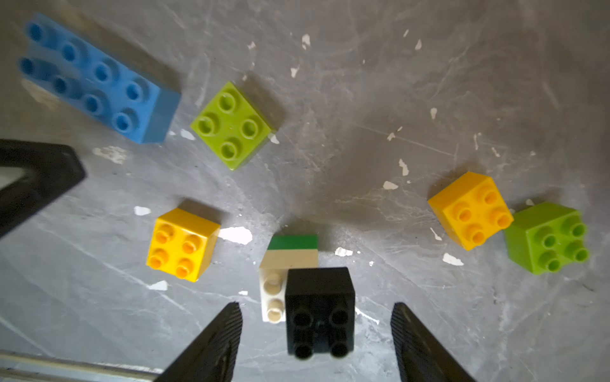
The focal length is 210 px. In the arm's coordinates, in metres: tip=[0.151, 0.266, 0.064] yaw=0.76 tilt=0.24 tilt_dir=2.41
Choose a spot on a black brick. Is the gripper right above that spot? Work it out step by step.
Black brick: pixel (319, 291)
Going straight down, the gripper lands at: (313, 313)
Offset right in the image ≈ 0.003 m
Offset up in the image ≈ 0.010 m
Image right, in the arm's axes = (cos(yaw), sin(yaw)) = (cos(0.76), sin(0.76)) = (0.725, 0.689)
Image up, in the arm's axes = (-sin(yaw), cos(yaw)) = (-0.689, 0.725)
Move = offset right × image right + offset up × image up = 0.003 × (0.725, 0.689) + 0.010 × (-0.689, 0.725) = (-0.005, 0.009) m
Goal = tip + move = (0.151, 0.266) + (-0.005, 0.009) = (0.146, 0.275) m
Distance to move = √((-0.005)² + 0.009²) = 0.010 m
Lined up (within 0.02 m)? 0.010 < 0.02, so yes
